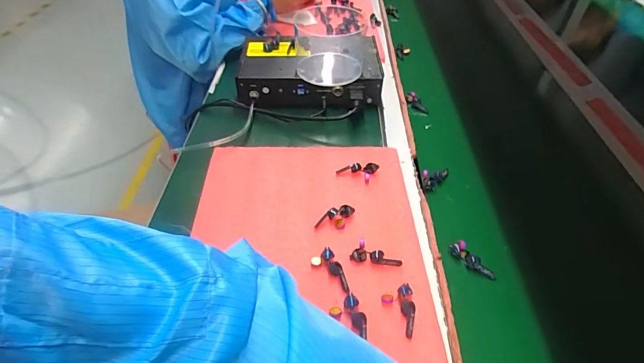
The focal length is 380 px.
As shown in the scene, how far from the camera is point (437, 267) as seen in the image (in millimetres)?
423

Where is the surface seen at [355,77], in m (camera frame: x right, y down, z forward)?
(0.052, -0.164, 0.598)

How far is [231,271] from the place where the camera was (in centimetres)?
26.7

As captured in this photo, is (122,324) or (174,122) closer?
(122,324)

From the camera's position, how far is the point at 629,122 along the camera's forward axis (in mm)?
636

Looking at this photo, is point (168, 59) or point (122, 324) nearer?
point (122, 324)

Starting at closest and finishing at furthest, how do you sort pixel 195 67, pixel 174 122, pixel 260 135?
pixel 260 135 → pixel 195 67 → pixel 174 122

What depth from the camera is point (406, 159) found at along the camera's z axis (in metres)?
0.549

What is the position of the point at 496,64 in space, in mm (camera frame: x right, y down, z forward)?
(587, -394, 1287)

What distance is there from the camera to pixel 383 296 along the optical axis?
383 millimetres

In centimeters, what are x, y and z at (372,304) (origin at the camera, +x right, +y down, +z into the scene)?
(5.0, 12.2, 37.9)

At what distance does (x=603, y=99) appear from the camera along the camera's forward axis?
0.675 m

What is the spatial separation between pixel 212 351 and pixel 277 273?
0.334 ft

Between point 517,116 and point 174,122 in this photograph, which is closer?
point 174,122

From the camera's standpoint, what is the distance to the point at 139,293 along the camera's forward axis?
0.234 m

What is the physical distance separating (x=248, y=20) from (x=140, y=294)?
2.116 ft

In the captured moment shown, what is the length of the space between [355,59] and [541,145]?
90.9 centimetres

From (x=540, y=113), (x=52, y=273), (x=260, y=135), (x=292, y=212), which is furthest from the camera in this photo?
(x=540, y=113)

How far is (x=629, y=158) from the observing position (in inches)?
24.38

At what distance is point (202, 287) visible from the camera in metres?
0.242

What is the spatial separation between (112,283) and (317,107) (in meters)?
0.459

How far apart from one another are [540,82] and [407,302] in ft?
3.807

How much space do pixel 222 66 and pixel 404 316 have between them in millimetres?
578
